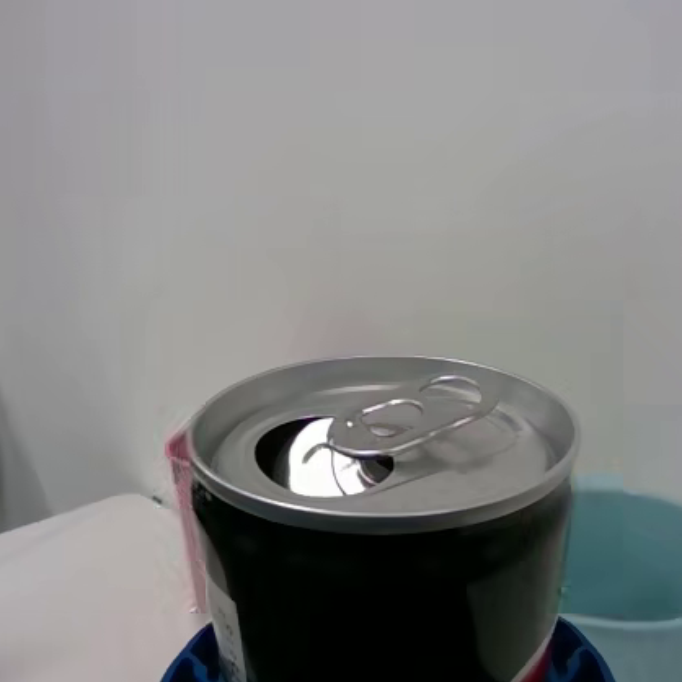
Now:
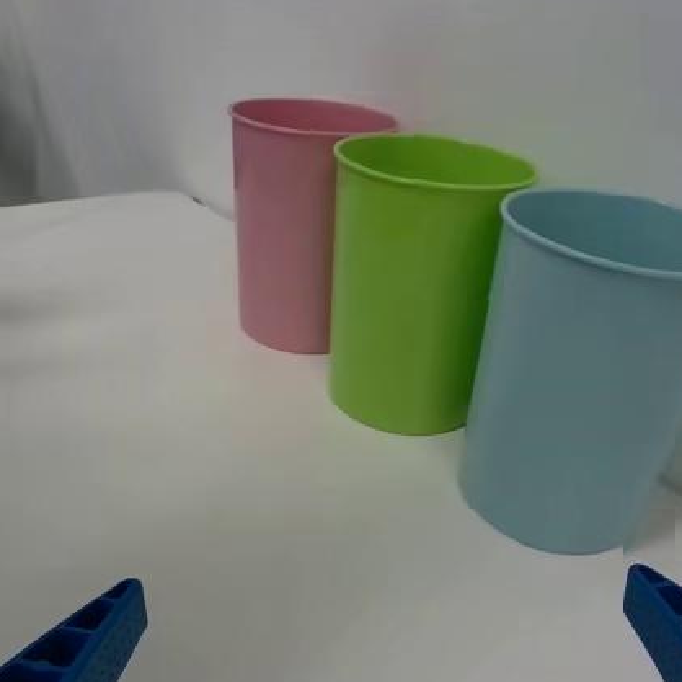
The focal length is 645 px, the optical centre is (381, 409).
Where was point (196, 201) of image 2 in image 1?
[156, 501]
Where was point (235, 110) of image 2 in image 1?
[175, 446]
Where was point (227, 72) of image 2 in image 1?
[174, 387]
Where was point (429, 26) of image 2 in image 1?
[355, 339]
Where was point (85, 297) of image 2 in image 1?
[35, 655]
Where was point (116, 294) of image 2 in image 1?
[69, 643]
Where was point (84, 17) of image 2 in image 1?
[41, 346]
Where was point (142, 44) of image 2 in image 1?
[94, 366]
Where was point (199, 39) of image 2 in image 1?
[145, 360]
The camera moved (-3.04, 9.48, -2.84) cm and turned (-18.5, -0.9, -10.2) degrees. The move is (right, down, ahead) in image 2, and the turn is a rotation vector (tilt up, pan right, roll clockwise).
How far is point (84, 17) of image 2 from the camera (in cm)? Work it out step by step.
Same point in image 1: (41, 346)
Lens distortion: too large to triangulate
Depth ≈ 114.1 cm
